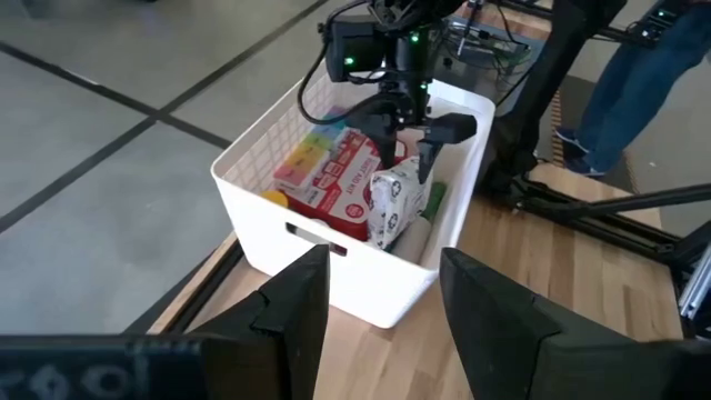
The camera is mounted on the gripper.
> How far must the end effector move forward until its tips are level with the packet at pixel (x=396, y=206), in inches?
15.4 inches
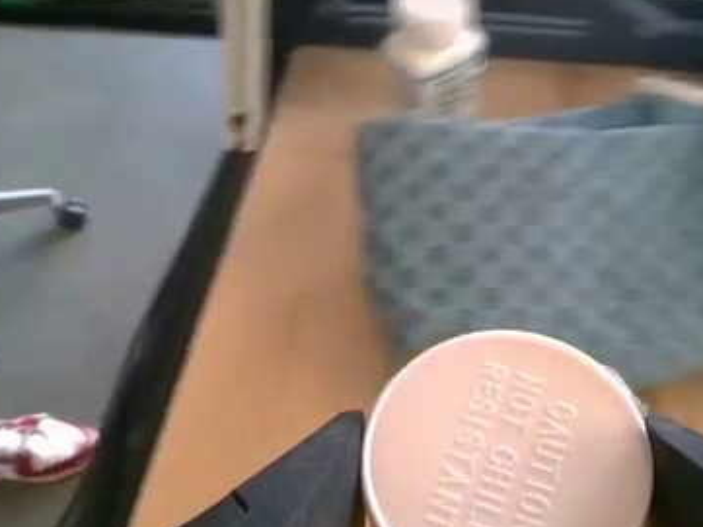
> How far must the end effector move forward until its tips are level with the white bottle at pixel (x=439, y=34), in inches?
10.4 inches
